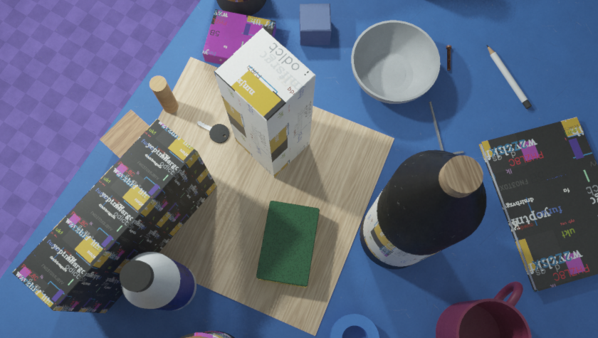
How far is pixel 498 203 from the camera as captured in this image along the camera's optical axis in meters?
0.74

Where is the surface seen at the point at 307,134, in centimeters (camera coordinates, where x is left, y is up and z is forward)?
(-1.0, 4.4, 70.3)

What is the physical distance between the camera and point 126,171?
57.9cm

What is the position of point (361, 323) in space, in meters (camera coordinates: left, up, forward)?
(-0.076, -0.188, 0.677)

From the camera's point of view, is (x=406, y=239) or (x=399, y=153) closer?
(x=406, y=239)

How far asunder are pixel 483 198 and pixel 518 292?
20.5 centimetres

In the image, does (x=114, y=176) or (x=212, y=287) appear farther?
(x=212, y=287)

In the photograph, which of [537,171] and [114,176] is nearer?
[114,176]

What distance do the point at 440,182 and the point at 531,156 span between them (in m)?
0.37

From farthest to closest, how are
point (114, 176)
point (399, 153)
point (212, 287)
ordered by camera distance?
1. point (399, 153)
2. point (212, 287)
3. point (114, 176)

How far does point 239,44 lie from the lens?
2.519ft

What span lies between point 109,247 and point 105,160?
0.22 metres

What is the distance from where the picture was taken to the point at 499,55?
0.80m

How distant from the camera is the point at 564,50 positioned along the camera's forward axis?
798 mm

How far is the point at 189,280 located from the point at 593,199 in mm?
528

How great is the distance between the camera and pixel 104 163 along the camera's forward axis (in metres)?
0.75

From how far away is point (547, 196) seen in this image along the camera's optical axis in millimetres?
729

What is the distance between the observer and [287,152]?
2.274 ft

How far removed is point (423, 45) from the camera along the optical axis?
765 millimetres

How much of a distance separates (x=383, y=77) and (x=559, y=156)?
0.850 feet

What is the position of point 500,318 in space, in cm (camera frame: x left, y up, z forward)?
(-24.4, -18.0, 67.1)

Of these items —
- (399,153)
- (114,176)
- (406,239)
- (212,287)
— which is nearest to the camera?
(406,239)

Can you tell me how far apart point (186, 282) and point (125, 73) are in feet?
3.19
